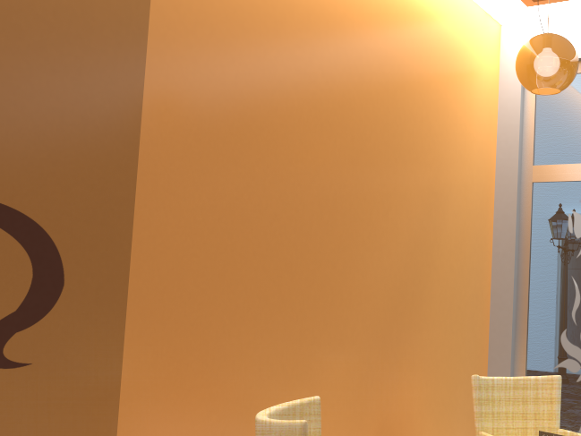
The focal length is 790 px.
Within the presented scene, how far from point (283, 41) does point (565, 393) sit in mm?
3791

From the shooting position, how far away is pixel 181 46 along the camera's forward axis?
363cm

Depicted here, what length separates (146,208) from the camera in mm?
3451

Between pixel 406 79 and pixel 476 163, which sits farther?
pixel 476 163

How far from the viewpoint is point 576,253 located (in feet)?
20.7

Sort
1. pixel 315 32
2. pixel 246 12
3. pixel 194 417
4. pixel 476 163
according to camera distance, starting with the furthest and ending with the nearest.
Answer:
pixel 476 163
pixel 315 32
pixel 246 12
pixel 194 417

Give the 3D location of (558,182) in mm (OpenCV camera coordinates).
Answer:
(2212, -296, 6449)

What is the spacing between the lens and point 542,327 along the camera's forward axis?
252 inches

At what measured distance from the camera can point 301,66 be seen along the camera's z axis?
14.4ft

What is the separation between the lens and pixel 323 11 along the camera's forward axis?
4568 millimetres

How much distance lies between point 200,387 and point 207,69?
4.88 feet

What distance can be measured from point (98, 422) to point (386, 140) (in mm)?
2724

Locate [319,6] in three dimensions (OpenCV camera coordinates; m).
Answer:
(0.16, -1.20, 4.53)

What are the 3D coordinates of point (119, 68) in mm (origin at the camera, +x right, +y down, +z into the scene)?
(-704, -617, 3338)

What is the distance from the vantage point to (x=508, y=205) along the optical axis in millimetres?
6590

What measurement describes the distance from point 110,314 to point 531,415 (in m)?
3.11

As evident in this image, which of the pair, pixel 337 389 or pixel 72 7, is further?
pixel 337 389

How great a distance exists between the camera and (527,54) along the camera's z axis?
12.2ft

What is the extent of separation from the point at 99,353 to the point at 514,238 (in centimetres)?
423

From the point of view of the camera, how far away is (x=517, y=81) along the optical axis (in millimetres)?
6664

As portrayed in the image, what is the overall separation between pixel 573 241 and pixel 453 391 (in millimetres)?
1587

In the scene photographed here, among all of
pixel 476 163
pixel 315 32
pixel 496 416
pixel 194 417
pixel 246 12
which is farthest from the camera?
pixel 476 163

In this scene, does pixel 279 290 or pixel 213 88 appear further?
pixel 279 290
